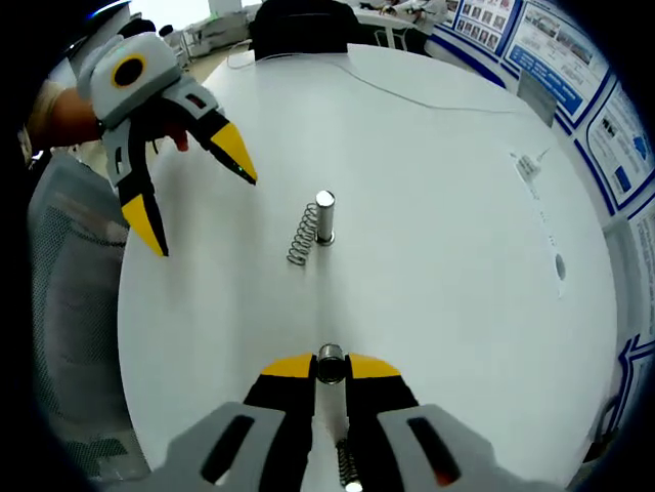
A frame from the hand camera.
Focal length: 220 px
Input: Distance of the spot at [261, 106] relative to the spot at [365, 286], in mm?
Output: about 285 millimetres
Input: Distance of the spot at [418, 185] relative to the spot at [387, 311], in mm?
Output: about 134 millimetres
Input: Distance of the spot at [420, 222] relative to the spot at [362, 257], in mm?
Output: about 68 millimetres
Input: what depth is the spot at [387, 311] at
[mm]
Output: about 163 millimetres
